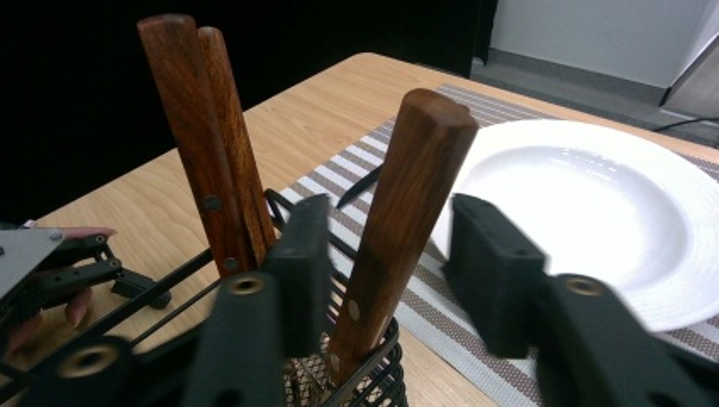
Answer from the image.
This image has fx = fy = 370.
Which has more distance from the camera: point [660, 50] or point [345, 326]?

point [660, 50]

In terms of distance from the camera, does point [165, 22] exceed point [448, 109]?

yes

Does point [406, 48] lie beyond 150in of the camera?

no

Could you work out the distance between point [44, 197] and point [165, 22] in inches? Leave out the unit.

43.7

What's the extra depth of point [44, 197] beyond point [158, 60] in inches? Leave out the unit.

32.3

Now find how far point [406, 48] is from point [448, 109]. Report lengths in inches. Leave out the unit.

66.1

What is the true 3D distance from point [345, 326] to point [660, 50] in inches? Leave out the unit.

71.5

